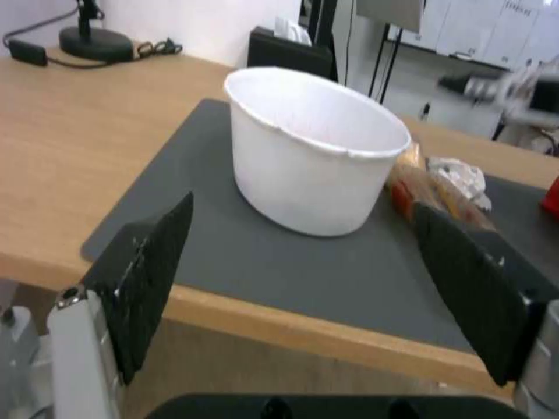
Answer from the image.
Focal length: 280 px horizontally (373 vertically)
1. Tell me if the crumpled napkin near (461, 174) is farther away than the bowl near (314, 157).
Yes
2. How far back from the lens is point (312, 271)? Answer in a sentence.
The photo places point (312, 271) at a depth of 0.284 meters.
3. Between point (364, 242) and point (90, 365), which is at greater depth? Answer in a sentence.
Of point (364, 242) and point (90, 365), the one farther from the camera is point (364, 242).
4. Please give distance of the crumpled napkin near (461, 174) from the bowl near (314, 157). Answer in a sentence.
Taking depth into account, the crumpled napkin near (461, 174) and the bowl near (314, 157) are 0.332 meters apart.
5. Point (522, 117) and point (117, 337): which is further from the camera? Answer in a sentence.
Of point (522, 117) and point (117, 337), the camera is farther from point (522, 117).
6. How much deeper does point (338, 387) sit in the image than point (289, 97)? Answer in a sentence.
With point (289, 97) set to zero depth, point (338, 387) sits at 0.655 meters.
